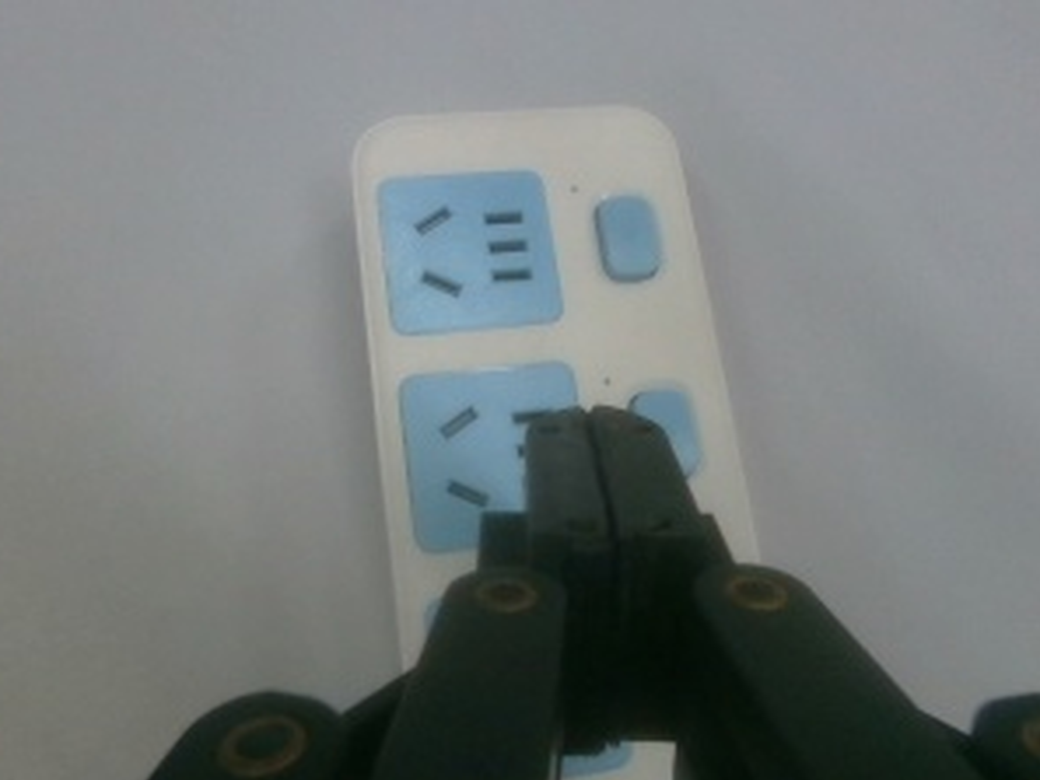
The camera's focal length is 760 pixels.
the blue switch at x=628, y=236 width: 1.3cm
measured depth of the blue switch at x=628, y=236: 16.0cm
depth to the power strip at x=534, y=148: 16.4cm
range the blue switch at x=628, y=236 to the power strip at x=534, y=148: 2.9cm
